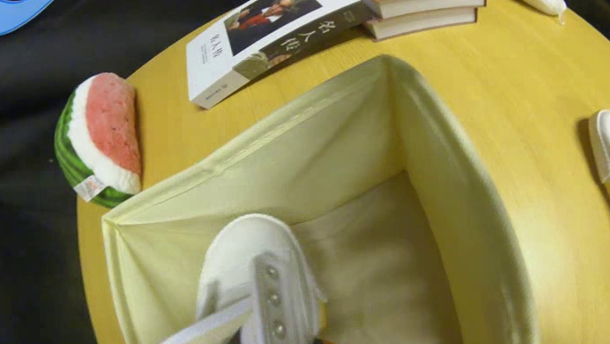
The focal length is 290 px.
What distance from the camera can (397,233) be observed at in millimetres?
251

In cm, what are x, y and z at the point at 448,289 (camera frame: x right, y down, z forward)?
(13.0, 11.1, 21.6)

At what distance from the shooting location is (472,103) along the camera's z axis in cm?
27.6

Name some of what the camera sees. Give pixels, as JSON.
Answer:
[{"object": "box", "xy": [469, 257]}, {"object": "white shoe", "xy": [260, 301]}, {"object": "tabletop", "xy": [539, 78]}]

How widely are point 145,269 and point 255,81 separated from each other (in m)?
0.317

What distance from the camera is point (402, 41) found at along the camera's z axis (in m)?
0.332

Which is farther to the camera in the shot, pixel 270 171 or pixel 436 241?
pixel 436 241

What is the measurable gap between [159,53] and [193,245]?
619mm

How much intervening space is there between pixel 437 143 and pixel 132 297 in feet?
0.625

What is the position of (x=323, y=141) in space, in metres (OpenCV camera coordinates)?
(0.010, -0.019, 0.155)

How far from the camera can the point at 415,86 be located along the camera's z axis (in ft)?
0.361

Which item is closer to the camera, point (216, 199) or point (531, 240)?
point (216, 199)

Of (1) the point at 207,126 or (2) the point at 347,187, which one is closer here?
(2) the point at 347,187

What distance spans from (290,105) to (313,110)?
10 mm

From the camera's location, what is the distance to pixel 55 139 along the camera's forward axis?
348mm

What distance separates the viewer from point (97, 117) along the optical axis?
356 millimetres

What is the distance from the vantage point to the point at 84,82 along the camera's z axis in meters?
0.388

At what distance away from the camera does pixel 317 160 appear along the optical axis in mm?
172
